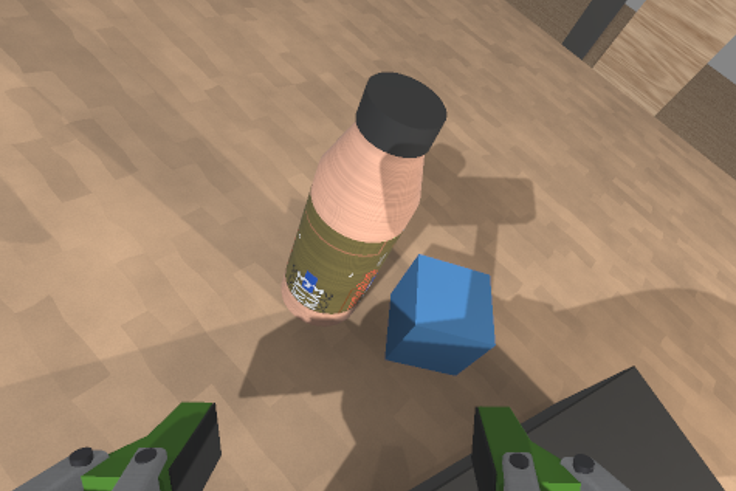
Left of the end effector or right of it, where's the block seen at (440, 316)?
Pretty sure it's right.
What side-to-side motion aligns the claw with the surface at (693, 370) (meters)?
0.238 m to the right to line up with the surface at (693, 370).
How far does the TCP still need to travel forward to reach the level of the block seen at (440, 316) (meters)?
0.089 m more.
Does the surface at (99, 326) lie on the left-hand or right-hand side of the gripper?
left
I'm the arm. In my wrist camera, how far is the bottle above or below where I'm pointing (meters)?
About 0.060 m up.
